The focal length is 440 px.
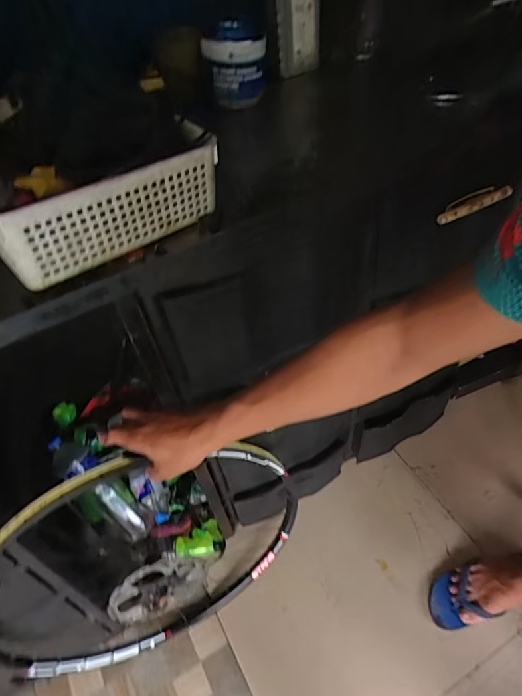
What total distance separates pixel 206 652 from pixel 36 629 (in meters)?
0.359

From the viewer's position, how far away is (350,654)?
934mm

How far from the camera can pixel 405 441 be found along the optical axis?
3.925 ft

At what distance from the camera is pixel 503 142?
2.234 feet

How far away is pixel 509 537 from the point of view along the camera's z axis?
102.9cm

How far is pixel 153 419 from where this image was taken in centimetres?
54.3

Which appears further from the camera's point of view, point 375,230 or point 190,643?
point 190,643

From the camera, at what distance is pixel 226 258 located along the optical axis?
1.581 ft

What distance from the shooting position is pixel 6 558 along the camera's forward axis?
649mm

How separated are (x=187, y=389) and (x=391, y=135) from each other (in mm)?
512

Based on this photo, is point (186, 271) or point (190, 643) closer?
point (186, 271)

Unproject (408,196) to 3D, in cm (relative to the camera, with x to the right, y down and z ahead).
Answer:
(21.5, -22.0, 63.7)

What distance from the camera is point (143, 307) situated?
1.627ft

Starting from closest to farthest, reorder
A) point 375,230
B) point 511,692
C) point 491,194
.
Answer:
point 375,230 → point 491,194 → point 511,692

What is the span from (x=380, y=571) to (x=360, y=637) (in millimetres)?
145

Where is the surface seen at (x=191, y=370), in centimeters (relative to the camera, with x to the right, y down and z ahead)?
(-9.8, 3.3, 62.1)

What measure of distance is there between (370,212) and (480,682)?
947 mm

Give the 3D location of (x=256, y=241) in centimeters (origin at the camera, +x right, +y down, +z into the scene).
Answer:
(-0.5, -11.7, 48.0)

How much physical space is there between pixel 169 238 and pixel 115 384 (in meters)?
0.809

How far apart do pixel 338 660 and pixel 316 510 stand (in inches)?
12.28

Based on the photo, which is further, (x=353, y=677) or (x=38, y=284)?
(x=353, y=677)

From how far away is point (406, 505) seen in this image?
1111 millimetres

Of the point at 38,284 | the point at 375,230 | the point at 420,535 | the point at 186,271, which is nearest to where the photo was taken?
the point at 38,284
